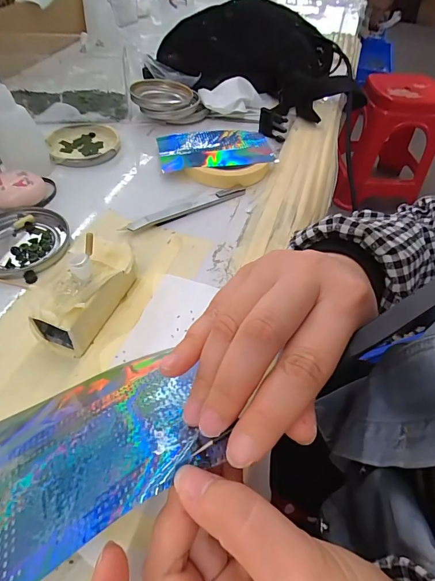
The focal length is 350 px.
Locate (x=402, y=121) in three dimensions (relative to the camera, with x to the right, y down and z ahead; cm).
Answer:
(74.2, -67.5, 141.2)

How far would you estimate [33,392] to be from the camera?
0.22 meters

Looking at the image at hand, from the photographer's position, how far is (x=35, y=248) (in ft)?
0.96

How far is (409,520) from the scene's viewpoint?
0.21 metres

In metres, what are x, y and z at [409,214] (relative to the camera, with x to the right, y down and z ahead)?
(0.183, -0.073, 0.336)

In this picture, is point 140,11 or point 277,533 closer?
point 277,533

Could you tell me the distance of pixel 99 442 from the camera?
169mm

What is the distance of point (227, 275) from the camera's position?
0.950 feet

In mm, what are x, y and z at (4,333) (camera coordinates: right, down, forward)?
(-146, 29, 242)

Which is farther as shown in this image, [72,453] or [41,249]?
[41,249]

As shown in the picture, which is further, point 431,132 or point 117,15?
point 431,132

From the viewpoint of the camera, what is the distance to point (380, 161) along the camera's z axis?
178.1 cm

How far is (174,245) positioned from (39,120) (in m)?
0.29

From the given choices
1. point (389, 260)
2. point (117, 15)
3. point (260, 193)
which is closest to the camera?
point (389, 260)

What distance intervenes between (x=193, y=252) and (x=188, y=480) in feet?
0.65

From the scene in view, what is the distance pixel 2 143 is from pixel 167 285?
22.5 centimetres

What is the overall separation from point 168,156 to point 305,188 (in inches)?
5.95

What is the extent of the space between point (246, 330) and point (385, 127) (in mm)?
1579

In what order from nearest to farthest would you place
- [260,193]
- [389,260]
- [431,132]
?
1. [389,260]
2. [260,193]
3. [431,132]

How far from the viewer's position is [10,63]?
1.495 feet

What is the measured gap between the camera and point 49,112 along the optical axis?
43.4cm

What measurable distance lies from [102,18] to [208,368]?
0.71 metres

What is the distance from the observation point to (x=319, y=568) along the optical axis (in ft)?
0.38
